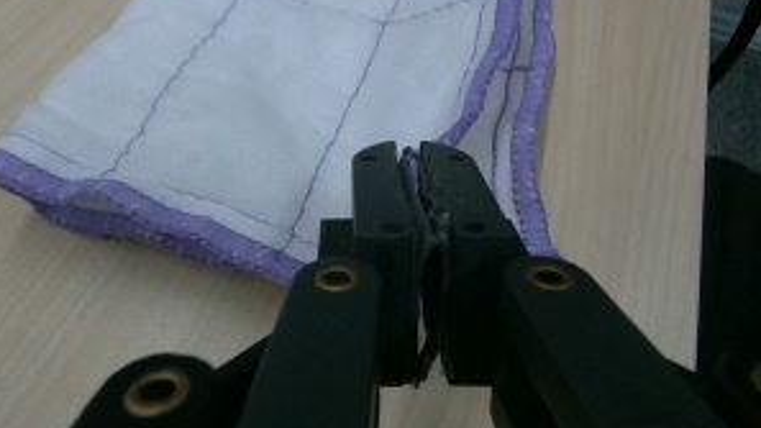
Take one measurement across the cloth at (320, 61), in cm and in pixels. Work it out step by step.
Actual span ≈ 14.3 cm
Edge pixels: (73, 61), (549, 61)
Span in the image = 549 − 73 = 476 px
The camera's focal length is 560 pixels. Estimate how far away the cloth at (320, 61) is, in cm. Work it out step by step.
Depth = focal length × actual span / span in the image = 560 × 14.3 / 476 = 16.8 cm
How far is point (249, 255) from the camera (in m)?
0.127
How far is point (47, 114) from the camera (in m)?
0.143
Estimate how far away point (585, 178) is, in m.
0.160
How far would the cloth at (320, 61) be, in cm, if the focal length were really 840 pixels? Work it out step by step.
Depth = focal length × actual span / span in the image = 840 × 14.3 / 476 = 25.2 cm
